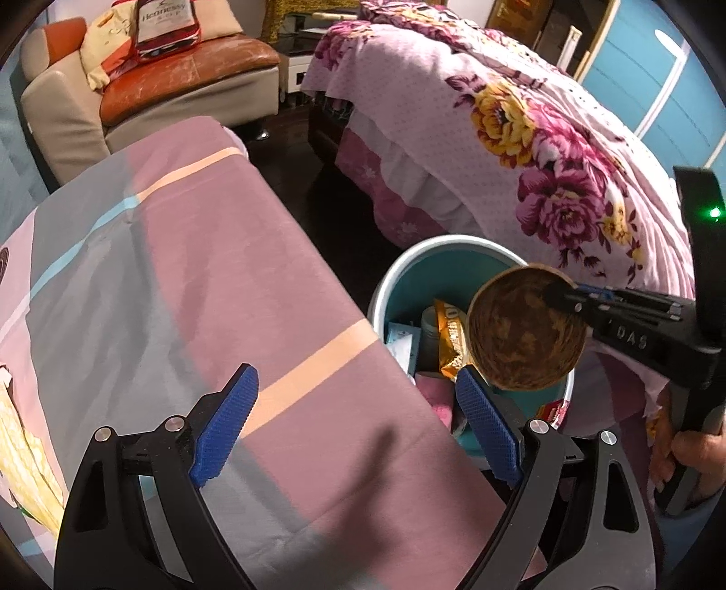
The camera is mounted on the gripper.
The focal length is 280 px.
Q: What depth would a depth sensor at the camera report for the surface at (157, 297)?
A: Roughly 0.148 meters.
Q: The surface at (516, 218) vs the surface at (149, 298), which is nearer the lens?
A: The surface at (149, 298).
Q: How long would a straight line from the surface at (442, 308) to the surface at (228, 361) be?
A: Roughly 0.279 meters.
